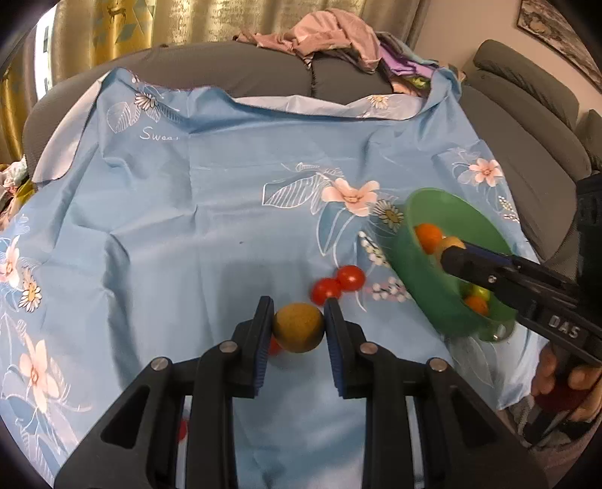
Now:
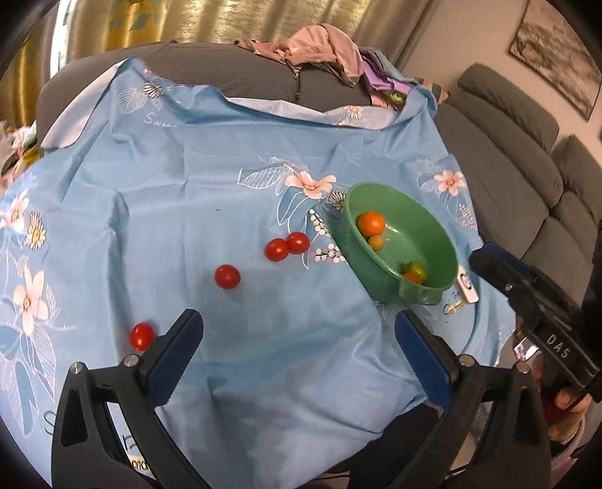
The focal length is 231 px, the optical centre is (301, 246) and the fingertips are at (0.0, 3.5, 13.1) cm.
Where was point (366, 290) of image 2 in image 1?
[439, 335]
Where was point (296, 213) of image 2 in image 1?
[343, 238]
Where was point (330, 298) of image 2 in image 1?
[402, 351]
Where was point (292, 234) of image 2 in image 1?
[342, 268]
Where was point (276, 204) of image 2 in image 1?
[314, 227]
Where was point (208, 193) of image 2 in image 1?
[226, 221]
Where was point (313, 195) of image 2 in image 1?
[359, 211]
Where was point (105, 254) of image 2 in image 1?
[106, 325]
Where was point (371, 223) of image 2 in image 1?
[431, 241]
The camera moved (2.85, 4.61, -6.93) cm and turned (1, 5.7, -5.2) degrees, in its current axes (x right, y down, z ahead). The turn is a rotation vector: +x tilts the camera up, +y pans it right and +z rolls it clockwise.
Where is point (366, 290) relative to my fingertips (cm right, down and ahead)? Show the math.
Same point in image 1: (439, 335)
Lens distortion: too large to triangulate
Depth ~ 28.4 cm
Right of the camera ~ 8.2 cm
Down from the camera ~ 5.6 cm
Offset = (right, down, depth) - fingertips = (8.2, 5.6, 28.4) - (0.0, 3.5, 13.1) = (8.2, 2.1, 15.3) cm
Would closing now pinch that exact spot? no
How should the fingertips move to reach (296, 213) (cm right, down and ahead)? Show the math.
Same point in image 1: (343, 238)
Lens distortion: small
Without the rotation = (343, 238) rotated by (-1, -5.7, 5.2) degrees = (320, 245)
Parallax in y = 245 - 213 = 32 px
Pixels from centre = 245 - 246 = -1 px
Depth = (focal length * move down - pixels from centre * move ahead) / parallax = (231 * 4.61 - (-1) * (-6.93)) / 32 = (1064.91 - 6.93) / 32 = 1057.98 / 32 = 33.1 cm
Right of the camera = (x - centre x) * depth / focal length = (296 - 301) * 33.1 / 231 = -0.7 cm
Down from the camera = (y - centre y) * depth / focal length = (213 - 246) * 33.1 / 231 = -4.7 cm
Offset = (right, down, depth) - fingertips = (-0.7, -4.7, 33.1) - (0.0, 3.5, 13.1) = (-0.7, -8.2, 20.0) cm
Would closing now pinch that exact spot? no
